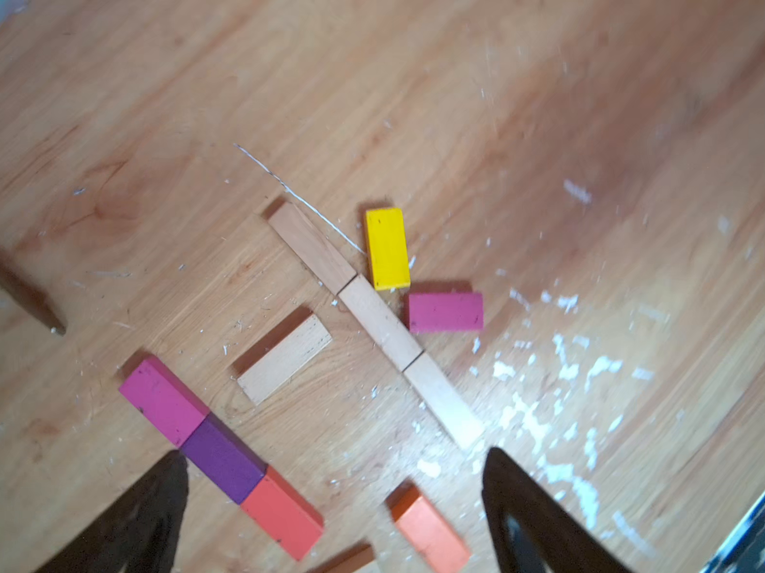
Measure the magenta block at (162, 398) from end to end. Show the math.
Real span: about 6.0 cm
Endpoints: (134, 371), (195, 430)
Span in pixels = sqrt((195 - 134)^2 + (430 - 371)^2) = 85 px
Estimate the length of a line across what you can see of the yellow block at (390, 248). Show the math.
Real span: about 2.9 cm
Endpoints: (369, 251), (406, 246)
Span in pixels = sqrt((406 - 369)^2 + (251 - 246)^2) = 37 px
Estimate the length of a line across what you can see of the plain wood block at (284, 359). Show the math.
Real span: about 7.5 cm
Endpoints: (245, 393), (323, 326)
Span in pixels = sqrt((323 - 245)^2 + (393 - 326)^2) = 103 px
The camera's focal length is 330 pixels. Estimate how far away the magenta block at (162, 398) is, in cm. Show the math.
Depth = focal length * real span / span in pixels = 330 * 6.0 / 85 = 23.3 cm
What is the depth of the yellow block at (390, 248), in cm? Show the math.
Depth = focal length * real span / span in pixels = 330 * 2.9 / 37 = 25.9 cm
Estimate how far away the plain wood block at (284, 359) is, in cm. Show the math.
Depth = focal length * real span / span in pixels = 330 * 7.5 / 103 = 24.0 cm
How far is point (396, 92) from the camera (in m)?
0.274
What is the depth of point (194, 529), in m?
0.251
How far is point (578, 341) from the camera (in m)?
0.278
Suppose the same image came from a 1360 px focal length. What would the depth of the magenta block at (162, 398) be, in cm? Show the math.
Depth = focal length * real span / span in pixels = 1360 * 6.0 / 85 = 96.0 cm
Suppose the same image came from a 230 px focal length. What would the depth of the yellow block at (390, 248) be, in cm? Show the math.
Depth = focal length * real span / span in pixels = 230 * 2.9 / 37 = 18.0 cm
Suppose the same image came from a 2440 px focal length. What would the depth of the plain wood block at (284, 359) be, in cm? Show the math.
Depth = focal length * real span / span in pixels = 2440 * 7.5 / 103 = 177.7 cm
